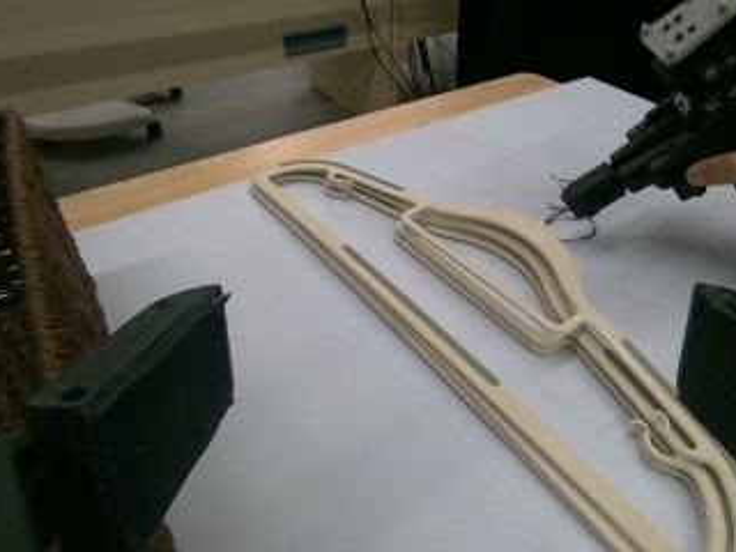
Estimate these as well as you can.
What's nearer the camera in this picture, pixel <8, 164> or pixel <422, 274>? Of the two, pixel <8, 164> and pixel <422, 274>, the one nearest the camera is pixel <8, 164>.
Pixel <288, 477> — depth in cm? From where the picture was taken, pixel <288, 477> is about 24.7 centimetres away.
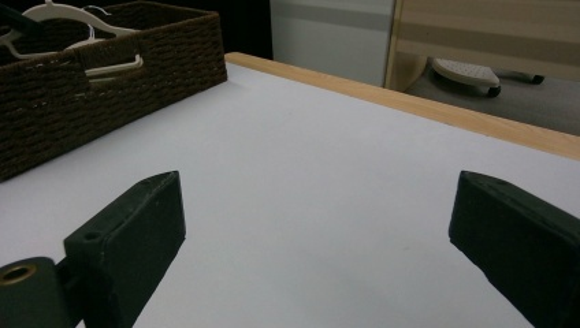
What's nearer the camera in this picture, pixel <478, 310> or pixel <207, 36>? Of the two, pixel <478, 310> and pixel <207, 36>, the one nearest the camera is pixel <478, 310>.
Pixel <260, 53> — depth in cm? From where the picture was taken, pixel <260, 53> is about 181.9 centimetres away.
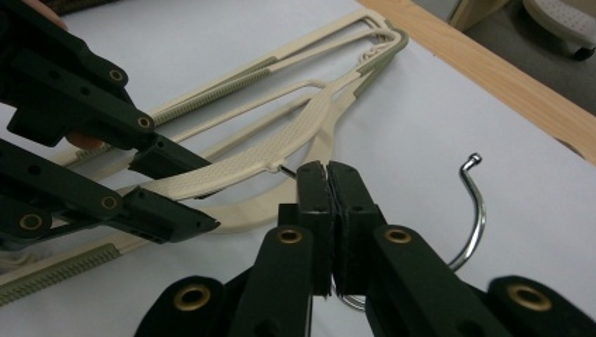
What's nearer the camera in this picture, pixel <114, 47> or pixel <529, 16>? Of the two, pixel <114, 47> and pixel <529, 16>, the one nearest the camera is pixel <114, 47>.
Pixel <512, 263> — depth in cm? From where the picture was taken, pixel <512, 263> is about 19.6 centimetres away.
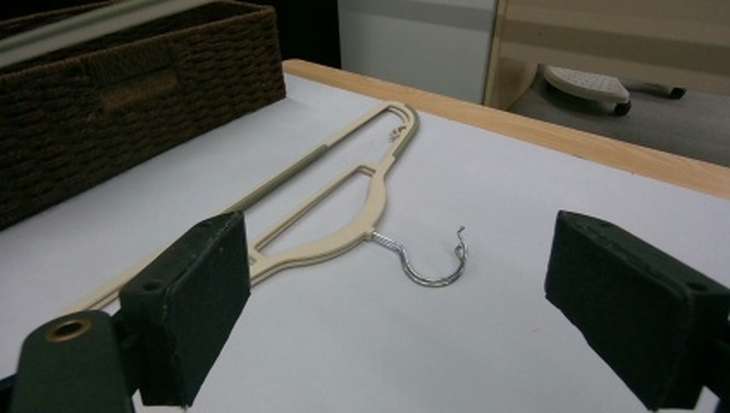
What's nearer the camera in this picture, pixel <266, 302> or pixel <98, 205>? Of the two, pixel <266, 302> and pixel <98, 205>, the one nearest the camera is pixel <266, 302>.
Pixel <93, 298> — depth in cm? From where the picture was taken, pixel <93, 298> is about 27.4 centimetres away.
